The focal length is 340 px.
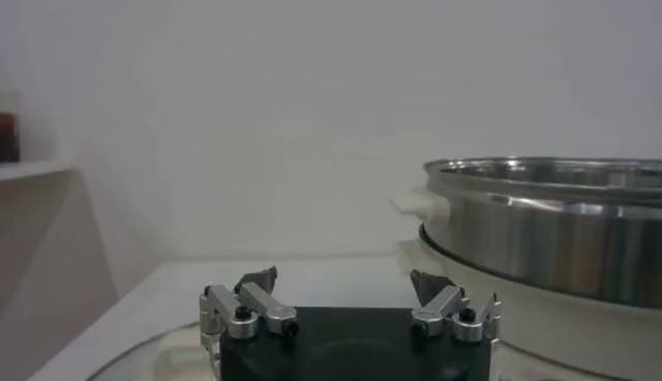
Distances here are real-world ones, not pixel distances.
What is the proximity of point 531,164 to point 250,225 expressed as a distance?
1.612 feet

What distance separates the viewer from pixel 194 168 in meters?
0.647

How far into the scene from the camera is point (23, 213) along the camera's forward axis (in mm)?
669

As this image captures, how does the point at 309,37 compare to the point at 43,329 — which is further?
the point at 43,329

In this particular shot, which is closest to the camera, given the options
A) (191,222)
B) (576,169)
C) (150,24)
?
(576,169)

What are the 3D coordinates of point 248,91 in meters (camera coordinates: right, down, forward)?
(-0.148, -0.187, 0.611)

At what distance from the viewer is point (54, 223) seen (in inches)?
26.62

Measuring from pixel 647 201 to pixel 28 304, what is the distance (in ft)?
3.254

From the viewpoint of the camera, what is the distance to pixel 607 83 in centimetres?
65.7

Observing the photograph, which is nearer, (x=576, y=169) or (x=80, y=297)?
(x=576, y=169)

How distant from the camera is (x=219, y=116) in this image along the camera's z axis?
0.622 metres

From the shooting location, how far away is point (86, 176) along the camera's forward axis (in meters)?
0.651

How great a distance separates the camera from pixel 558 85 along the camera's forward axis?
647mm

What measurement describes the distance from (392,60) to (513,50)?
0.720 ft

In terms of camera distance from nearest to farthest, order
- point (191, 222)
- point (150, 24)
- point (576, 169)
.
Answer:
point (576, 169)
point (150, 24)
point (191, 222)

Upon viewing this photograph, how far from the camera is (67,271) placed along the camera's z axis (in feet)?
2.306

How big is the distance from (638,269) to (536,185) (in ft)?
0.249

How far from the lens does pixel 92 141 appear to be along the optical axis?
2.077ft

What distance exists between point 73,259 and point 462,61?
2.799ft

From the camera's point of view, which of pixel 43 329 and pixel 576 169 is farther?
pixel 43 329

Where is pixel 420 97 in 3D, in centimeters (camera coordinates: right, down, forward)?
(16.3, -17.9, 62.2)

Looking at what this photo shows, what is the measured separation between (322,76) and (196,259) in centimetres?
44.0

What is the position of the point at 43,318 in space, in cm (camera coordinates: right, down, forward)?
(-61.2, 26.0, 72.1)
